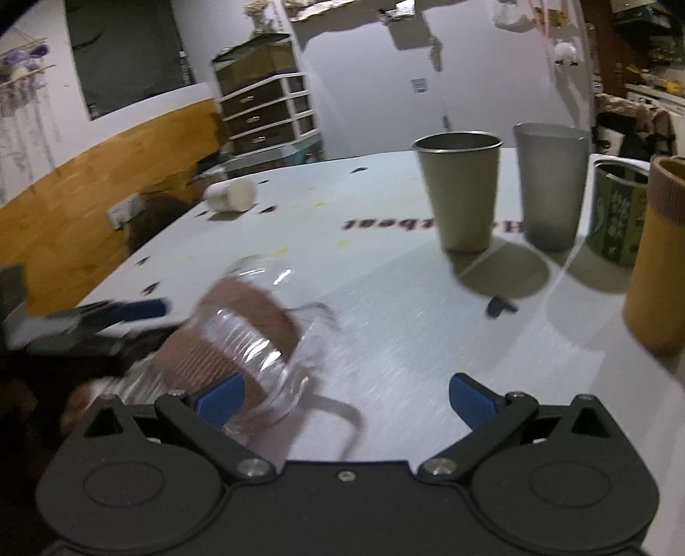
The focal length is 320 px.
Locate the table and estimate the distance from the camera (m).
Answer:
(406, 325), 0.232 m

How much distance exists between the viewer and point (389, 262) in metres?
0.30

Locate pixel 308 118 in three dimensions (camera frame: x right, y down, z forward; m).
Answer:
(-0.168, -0.737, 1.166)

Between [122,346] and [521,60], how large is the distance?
4.176ft

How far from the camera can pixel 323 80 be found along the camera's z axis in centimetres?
109.0

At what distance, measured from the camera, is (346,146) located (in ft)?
4.12

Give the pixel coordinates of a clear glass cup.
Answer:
[252, 338]

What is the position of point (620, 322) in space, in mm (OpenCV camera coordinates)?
(202, 19, 172)

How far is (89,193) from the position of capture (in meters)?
0.84

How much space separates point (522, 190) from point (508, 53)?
982 mm

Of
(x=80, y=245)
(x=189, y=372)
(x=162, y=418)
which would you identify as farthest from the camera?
(x=80, y=245)

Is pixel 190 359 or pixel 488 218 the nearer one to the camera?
pixel 190 359

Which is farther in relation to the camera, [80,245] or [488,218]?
[80,245]

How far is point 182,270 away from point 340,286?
269mm

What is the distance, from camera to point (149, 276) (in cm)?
43.9

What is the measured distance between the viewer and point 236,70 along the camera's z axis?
1.00m

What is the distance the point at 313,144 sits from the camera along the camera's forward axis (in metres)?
1.22

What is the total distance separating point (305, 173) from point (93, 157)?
91.6 cm

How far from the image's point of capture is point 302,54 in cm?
102.8
